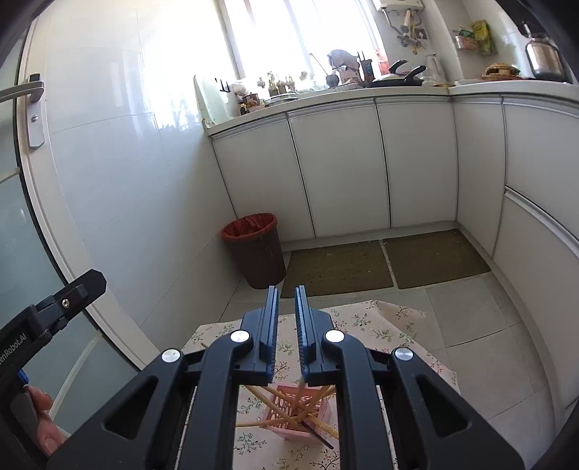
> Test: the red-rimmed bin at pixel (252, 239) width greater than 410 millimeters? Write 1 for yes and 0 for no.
0
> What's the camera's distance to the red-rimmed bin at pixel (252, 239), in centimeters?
Its depth is about 90.9 centimeters.
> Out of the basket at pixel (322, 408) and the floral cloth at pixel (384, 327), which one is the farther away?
Probably the floral cloth.
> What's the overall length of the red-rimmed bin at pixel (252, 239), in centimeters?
around 36.7 centimeters
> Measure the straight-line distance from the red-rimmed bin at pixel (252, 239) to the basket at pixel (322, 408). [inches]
Estimated: 29.3 inches.
